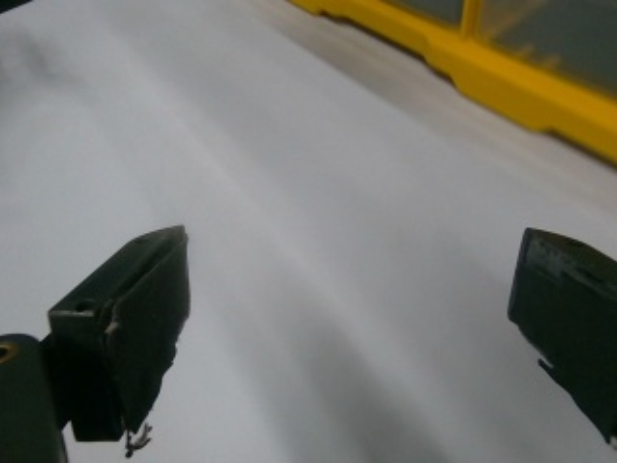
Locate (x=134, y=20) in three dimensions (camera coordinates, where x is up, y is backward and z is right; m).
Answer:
(0.188, -0.370, -0.155)

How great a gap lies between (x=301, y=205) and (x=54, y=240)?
0.14 m

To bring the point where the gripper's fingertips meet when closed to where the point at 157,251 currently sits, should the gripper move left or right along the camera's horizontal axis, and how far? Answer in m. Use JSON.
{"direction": "left", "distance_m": 0.038}

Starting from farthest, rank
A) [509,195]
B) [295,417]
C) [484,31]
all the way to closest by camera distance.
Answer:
[484,31] > [509,195] > [295,417]

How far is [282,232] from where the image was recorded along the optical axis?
0.678 feet

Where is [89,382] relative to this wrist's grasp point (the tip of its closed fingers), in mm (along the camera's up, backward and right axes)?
(-17, 48, -43)

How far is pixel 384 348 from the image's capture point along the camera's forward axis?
0.541 feet

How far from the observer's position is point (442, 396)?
0.15 metres

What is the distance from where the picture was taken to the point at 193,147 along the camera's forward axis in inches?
10.03

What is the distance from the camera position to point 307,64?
28.6cm

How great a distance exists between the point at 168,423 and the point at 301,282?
0.08m

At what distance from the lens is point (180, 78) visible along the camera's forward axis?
0.30 m

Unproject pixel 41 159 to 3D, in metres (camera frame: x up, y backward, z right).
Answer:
(0.048, -0.274, -0.176)

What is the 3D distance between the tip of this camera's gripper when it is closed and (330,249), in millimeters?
84

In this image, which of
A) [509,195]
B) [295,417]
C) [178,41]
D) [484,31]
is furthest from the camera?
[178,41]

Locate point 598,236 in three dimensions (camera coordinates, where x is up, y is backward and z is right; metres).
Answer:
(-0.002, -0.177, 0.123)

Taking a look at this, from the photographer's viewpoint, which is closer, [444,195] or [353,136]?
[444,195]

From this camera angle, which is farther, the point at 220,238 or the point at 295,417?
the point at 220,238

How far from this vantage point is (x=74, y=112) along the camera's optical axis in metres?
0.30

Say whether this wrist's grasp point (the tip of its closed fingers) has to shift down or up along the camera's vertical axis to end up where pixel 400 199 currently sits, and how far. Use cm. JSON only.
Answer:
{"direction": "up", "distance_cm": 2.2}

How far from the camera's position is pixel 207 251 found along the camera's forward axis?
0.679 feet

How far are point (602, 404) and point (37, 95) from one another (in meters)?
0.39

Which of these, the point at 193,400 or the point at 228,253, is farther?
the point at 228,253

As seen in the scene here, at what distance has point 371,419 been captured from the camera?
15.1cm

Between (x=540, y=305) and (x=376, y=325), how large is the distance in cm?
9.4

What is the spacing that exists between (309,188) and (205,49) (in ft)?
0.57

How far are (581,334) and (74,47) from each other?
419 millimetres
